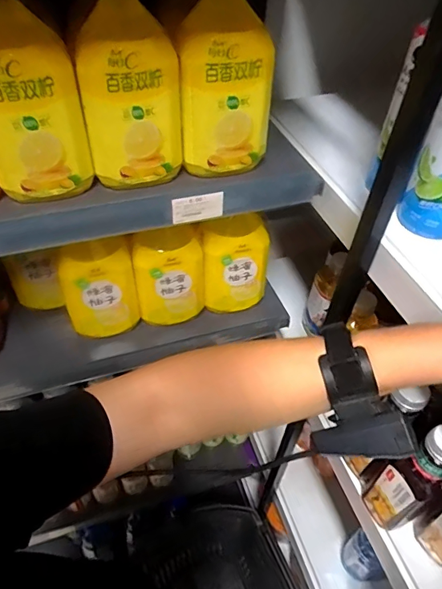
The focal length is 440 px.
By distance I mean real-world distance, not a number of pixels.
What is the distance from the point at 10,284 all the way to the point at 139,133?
332 mm

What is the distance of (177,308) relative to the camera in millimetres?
615

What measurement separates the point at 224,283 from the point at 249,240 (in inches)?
2.95

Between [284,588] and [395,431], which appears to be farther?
[284,588]

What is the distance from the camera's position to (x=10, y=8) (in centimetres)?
35.5

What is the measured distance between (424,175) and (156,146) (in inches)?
10.45

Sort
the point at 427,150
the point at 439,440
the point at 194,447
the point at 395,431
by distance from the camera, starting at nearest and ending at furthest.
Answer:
the point at 395,431, the point at 427,150, the point at 439,440, the point at 194,447

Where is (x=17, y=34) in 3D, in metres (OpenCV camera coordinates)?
(-0.188, -0.241, 0.385)

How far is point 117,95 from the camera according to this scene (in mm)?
387

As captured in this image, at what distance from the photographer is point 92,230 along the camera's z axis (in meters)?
0.430

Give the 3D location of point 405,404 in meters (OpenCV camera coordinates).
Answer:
(0.212, 0.126, 0.519)

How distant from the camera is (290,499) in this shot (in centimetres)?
104.8

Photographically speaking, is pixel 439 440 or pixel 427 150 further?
pixel 439 440

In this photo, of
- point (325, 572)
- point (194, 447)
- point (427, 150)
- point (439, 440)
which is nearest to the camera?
point (427, 150)

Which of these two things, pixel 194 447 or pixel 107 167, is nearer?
pixel 107 167

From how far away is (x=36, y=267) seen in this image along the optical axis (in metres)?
0.594

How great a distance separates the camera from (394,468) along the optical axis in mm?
541

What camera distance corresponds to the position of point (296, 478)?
1058 millimetres

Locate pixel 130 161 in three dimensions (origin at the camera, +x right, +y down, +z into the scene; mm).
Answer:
(-92, -135, 431)

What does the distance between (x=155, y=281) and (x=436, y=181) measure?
34.1cm

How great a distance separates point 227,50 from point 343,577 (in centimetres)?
102.0

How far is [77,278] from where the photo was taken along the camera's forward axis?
0.537 m

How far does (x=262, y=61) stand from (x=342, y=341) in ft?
0.892
